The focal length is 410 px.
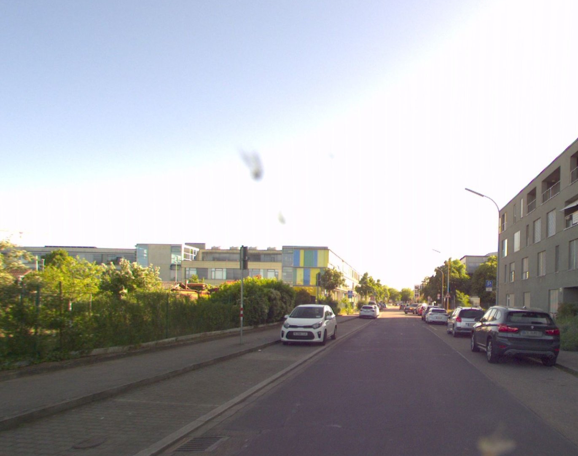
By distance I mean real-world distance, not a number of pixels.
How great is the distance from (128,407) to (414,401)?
14.0 ft

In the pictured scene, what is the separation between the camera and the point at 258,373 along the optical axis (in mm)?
9155

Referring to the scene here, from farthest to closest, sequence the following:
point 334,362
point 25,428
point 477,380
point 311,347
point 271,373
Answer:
point 311,347 → point 334,362 → point 271,373 → point 477,380 → point 25,428

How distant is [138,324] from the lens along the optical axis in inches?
453

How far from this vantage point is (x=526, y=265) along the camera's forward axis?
136ft

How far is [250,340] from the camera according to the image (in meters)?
15.1

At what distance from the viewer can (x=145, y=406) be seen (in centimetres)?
647

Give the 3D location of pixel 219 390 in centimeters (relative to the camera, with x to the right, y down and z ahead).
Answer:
(-120, 290, 757)

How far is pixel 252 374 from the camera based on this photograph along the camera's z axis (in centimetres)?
898

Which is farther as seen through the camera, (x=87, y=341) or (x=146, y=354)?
(x=146, y=354)

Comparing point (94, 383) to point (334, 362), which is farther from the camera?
point (334, 362)

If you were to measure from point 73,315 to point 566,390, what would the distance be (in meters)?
10.0

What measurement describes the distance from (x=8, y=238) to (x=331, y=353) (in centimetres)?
808

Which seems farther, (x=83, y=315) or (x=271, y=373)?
(x=83, y=315)

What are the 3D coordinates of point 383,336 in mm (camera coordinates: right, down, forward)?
(4541, 5057, 18744)

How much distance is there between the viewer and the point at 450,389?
659 cm

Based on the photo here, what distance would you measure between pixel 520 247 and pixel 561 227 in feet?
39.7

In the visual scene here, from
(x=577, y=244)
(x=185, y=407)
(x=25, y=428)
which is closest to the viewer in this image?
(x=25, y=428)

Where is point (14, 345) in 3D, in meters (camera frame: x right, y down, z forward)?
(-4.74, 2.18, 8.56)

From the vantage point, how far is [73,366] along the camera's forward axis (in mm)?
9052

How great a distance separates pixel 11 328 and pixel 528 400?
8958 millimetres

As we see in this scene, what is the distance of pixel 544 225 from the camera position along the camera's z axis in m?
36.4

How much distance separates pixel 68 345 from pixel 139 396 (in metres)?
3.18
